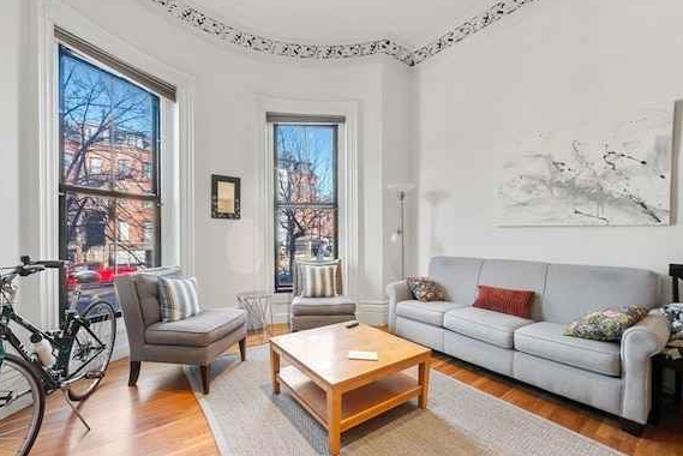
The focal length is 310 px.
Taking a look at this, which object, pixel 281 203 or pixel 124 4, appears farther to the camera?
pixel 281 203

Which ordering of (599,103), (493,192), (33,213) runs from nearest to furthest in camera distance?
(33,213) → (599,103) → (493,192)

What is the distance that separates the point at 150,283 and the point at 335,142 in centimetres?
286

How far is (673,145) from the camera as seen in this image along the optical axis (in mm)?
2401

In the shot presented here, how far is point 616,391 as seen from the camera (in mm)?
1905

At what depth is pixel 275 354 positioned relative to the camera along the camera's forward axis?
2.22 metres

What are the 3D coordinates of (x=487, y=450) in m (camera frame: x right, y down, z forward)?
(0.78, 1.20, 1.70)

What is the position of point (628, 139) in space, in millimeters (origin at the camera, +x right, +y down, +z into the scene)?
(2253, -692, 2582)

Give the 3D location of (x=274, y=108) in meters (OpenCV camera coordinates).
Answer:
(-0.87, -1.51, 3.99)

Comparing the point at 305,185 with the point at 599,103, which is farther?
the point at 305,185

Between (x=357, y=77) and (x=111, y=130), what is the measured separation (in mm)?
2881

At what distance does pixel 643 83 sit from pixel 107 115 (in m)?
4.52

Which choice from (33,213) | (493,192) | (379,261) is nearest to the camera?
(33,213)

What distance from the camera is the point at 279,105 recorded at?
13.1ft

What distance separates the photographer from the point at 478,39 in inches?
142

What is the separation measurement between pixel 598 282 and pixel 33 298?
4.22m

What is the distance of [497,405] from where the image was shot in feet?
7.11

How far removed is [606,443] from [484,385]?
0.76 metres

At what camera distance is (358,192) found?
163 inches

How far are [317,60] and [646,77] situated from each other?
128 inches

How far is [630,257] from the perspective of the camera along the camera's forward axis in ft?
8.49

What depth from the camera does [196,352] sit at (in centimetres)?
220

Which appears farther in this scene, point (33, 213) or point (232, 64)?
point (232, 64)
